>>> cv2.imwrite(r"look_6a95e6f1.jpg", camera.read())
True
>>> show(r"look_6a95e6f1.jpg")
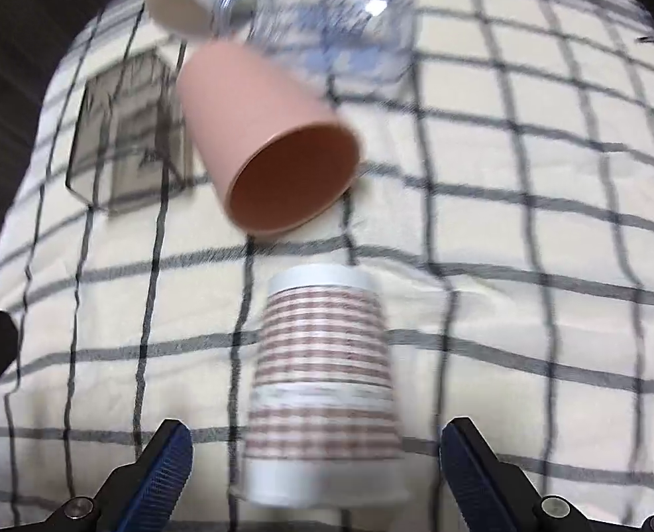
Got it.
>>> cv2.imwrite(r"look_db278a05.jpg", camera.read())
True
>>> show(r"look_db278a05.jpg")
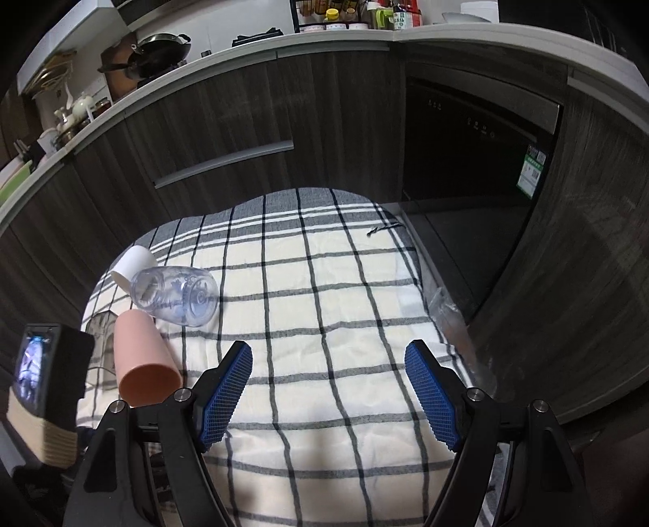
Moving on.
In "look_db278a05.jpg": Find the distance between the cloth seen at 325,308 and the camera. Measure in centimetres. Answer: The camera is 27.7 centimetres from the cloth seen at 325,308.
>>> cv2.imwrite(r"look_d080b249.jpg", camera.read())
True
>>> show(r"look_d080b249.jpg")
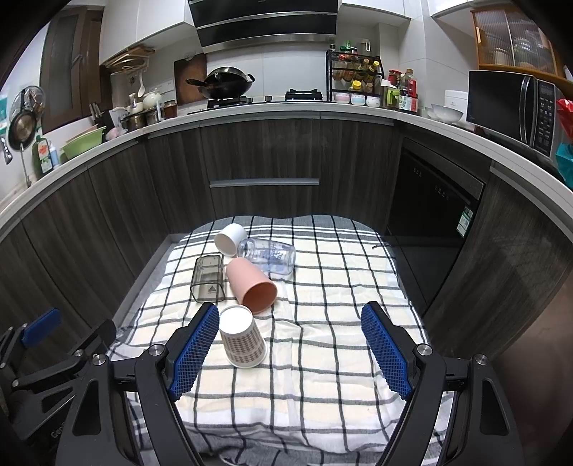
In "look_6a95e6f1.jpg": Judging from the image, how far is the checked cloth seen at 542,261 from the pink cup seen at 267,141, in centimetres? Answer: Roughly 15.5 centimetres.
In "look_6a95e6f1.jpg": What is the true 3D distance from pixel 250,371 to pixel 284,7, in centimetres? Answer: roughly 25.4 centimetres
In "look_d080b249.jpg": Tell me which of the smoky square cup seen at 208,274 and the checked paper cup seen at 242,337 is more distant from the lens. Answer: I think the smoky square cup.
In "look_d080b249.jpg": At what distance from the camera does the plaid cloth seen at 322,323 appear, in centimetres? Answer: About 38.1 centimetres from the camera.
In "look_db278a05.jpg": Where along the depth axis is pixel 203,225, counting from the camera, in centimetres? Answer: 41.4 centimetres, roughly.
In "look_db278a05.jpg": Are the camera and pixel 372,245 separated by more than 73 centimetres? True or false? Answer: False
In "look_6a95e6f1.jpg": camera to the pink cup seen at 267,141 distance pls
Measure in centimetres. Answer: Around 16.4 centimetres.
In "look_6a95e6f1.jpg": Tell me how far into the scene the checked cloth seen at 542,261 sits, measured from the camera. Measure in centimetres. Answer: It's 20.3 centimetres away.
